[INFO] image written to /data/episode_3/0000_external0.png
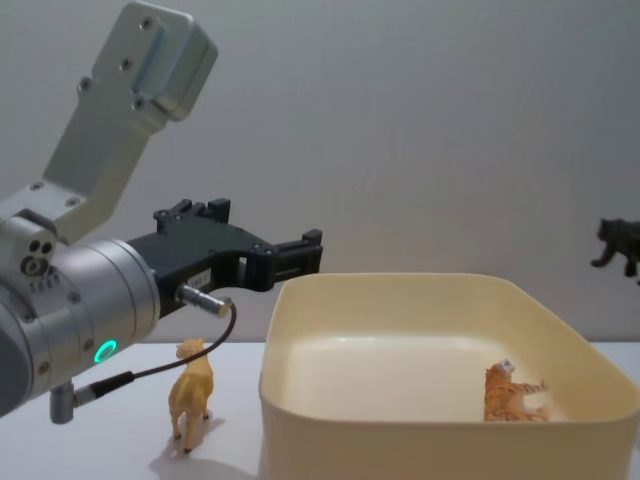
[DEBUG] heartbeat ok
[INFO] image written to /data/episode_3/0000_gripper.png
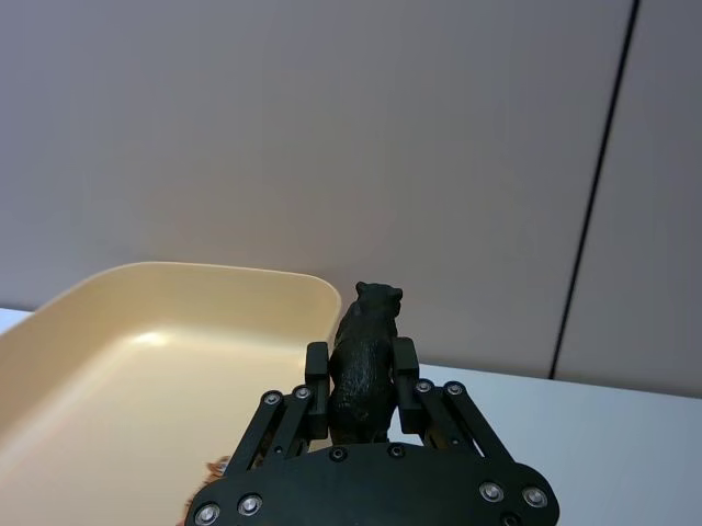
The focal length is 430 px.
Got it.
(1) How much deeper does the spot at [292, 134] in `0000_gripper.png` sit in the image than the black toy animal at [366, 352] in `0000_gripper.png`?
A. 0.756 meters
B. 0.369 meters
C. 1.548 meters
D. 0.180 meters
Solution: D. 0.180 meters
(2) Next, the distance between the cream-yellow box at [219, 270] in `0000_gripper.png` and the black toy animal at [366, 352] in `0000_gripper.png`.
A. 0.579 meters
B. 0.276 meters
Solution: B. 0.276 meters
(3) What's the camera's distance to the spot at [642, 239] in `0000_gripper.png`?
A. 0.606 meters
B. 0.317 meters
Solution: B. 0.317 meters
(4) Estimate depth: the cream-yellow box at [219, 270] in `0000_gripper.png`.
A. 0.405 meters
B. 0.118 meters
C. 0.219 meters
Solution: A. 0.405 meters
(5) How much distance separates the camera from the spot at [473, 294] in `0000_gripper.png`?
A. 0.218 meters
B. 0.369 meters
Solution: B. 0.369 meters
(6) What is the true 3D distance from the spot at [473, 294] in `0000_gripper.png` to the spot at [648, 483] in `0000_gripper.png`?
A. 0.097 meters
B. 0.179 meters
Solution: B. 0.179 meters
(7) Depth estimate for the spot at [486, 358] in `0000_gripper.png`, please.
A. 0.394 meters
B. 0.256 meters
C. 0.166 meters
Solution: A. 0.394 meters
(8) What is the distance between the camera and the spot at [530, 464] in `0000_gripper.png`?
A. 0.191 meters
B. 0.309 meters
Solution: B. 0.309 meters
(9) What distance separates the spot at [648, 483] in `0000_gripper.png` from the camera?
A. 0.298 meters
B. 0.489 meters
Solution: A. 0.298 meters
